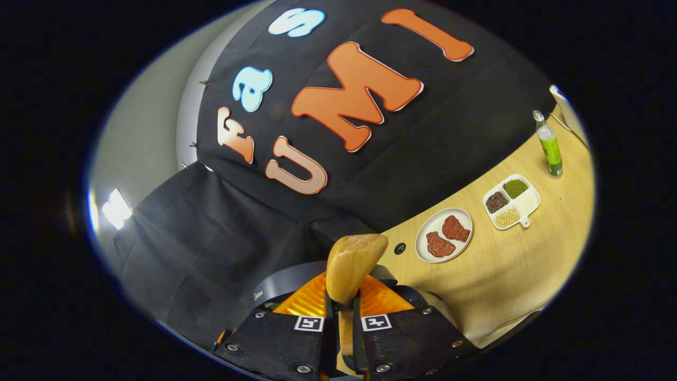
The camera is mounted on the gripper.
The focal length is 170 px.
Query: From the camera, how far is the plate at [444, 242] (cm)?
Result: Around 45.6 centimeters.
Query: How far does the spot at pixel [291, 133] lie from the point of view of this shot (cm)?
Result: Around 60.1 centimeters.
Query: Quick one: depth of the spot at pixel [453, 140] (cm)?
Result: Around 45.4 centimeters.
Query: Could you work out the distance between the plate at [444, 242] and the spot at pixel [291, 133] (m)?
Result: Around 0.704 meters.
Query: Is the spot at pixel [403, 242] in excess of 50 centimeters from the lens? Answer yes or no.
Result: Yes.
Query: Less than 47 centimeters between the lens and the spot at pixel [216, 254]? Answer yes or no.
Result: No.
